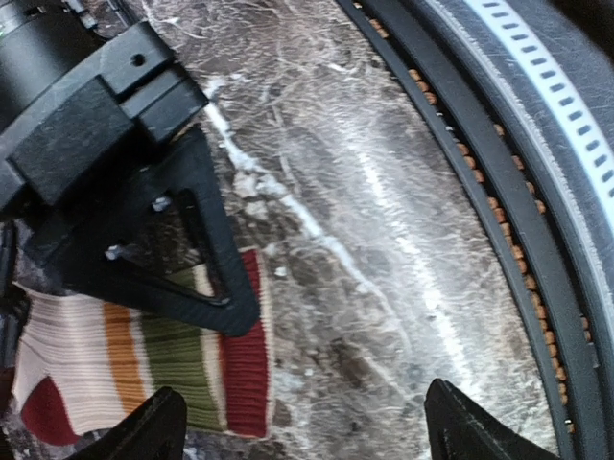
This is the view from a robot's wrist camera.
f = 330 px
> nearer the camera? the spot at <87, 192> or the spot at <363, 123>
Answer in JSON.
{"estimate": "spot at <87, 192>"}
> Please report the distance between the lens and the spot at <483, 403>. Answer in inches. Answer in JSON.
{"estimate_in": 5.1}
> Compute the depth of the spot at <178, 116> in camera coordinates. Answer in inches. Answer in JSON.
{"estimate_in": 2.9}
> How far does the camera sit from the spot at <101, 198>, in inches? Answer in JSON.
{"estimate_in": 3.1}
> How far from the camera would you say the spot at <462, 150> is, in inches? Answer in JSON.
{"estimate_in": 6.1}
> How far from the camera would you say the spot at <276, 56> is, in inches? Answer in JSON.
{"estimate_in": 6.7}
